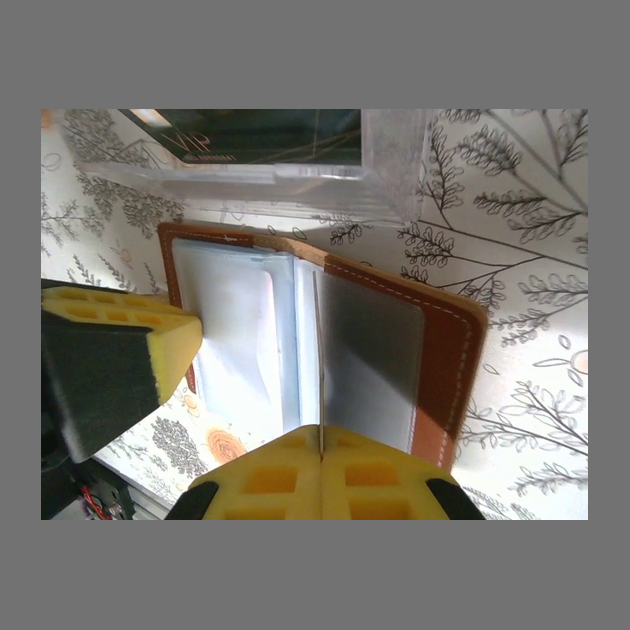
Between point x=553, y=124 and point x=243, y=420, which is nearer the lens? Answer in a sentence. Point x=553, y=124 sits closer.
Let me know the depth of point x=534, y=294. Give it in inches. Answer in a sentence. I'd estimate 4.0in.
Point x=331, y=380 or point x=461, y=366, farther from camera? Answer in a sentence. The farther one is point x=331, y=380.
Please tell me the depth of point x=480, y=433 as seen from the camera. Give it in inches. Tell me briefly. 5.1in.
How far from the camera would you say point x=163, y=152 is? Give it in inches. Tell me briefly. 5.9in from the camera.
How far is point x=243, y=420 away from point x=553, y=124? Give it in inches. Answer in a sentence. I get 7.1in.
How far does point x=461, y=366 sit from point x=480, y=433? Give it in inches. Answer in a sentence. The distance is about 1.4in.
